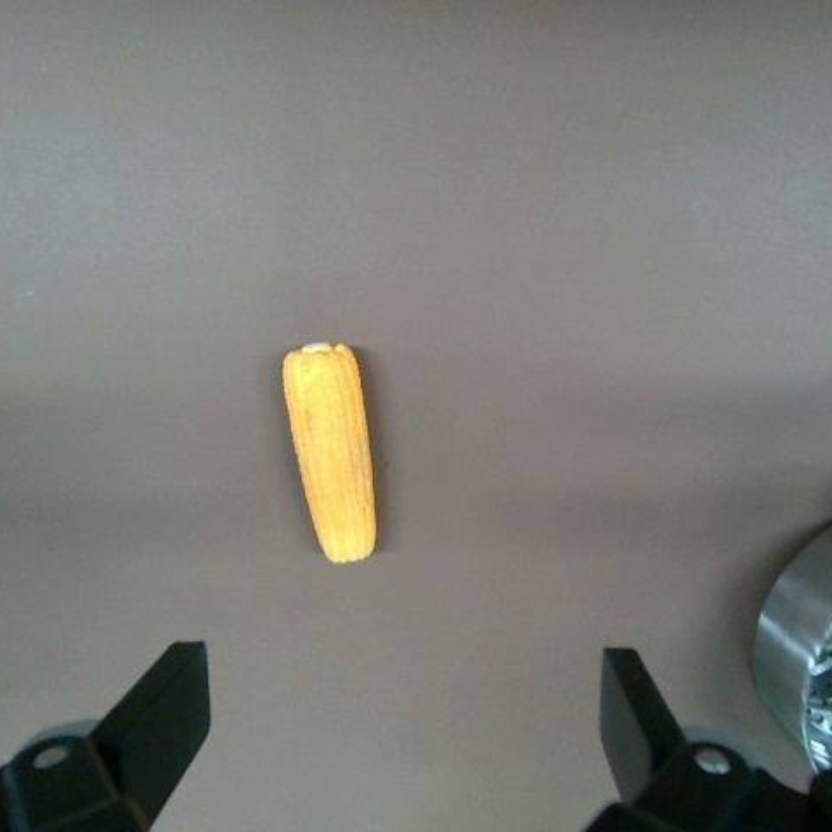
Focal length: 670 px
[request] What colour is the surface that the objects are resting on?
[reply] The surface is a brownish grey.
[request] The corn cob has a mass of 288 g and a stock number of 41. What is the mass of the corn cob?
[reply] 288 g
[request] How much more must the gripper move forward for its fingers to be level with the corn @ column 333, row 455, in mm?
[reply] 290
[request] Sideways adjustment for the corn @ column 333, row 455, in mm? Use signs: + is right.
[reply] -68
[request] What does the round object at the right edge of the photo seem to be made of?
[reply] It seems to be made of shiny metal.
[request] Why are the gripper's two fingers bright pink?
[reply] The gripper's fingers are not pink; they are black.
